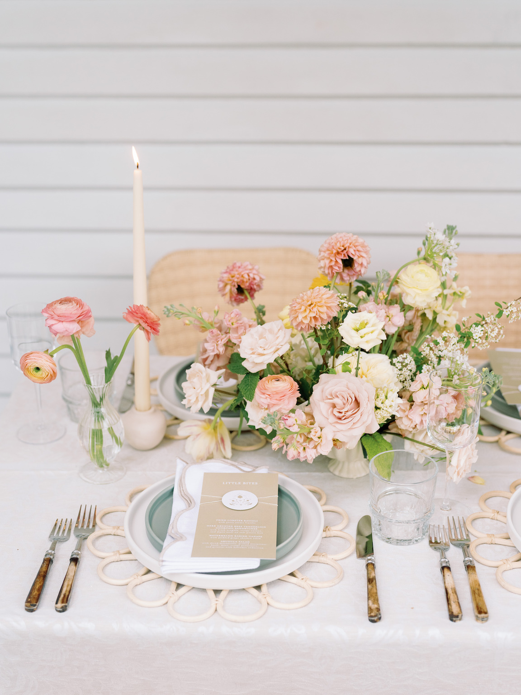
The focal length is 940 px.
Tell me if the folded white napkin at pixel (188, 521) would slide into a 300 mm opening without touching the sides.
Yes

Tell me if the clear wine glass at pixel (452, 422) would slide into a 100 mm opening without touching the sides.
Yes

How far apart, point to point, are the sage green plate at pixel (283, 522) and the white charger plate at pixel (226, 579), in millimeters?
Around 152 mm

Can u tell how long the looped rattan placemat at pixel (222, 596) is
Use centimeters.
Around 32.7 cm

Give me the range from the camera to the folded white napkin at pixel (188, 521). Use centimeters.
Around 132.1 cm

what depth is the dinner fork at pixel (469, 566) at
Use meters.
Around 1.272 m

